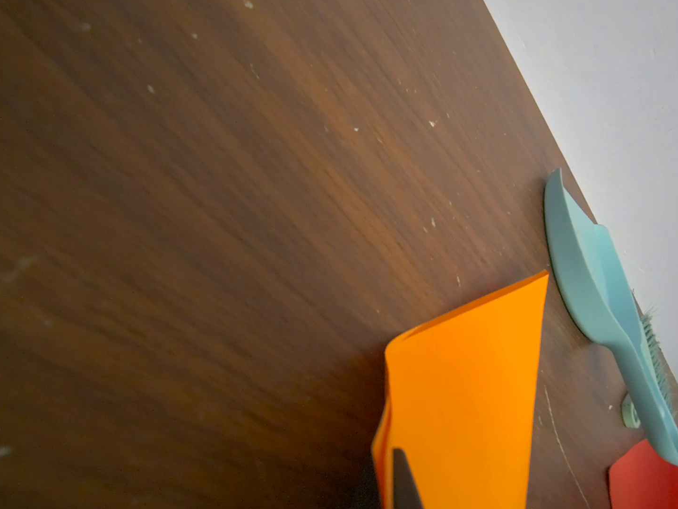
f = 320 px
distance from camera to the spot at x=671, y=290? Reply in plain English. The estimated depth of the spot at x=671, y=290 from the camera is 38 cm.
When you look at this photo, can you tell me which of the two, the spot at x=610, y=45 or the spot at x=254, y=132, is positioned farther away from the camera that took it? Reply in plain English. When the spot at x=610, y=45 and the spot at x=254, y=132 are compared by camera distance, the farther is the spot at x=610, y=45.
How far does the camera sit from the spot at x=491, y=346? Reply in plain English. The depth of the spot at x=491, y=346 is 14 cm.
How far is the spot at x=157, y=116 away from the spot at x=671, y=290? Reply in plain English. The spot at x=157, y=116 and the spot at x=671, y=290 sit about 59 cm from each other.
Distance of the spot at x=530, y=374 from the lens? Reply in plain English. The spot at x=530, y=374 is at a depth of 15 cm.
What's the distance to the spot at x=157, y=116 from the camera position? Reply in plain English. The distance between the lens and the spot at x=157, y=116 is 9 cm.
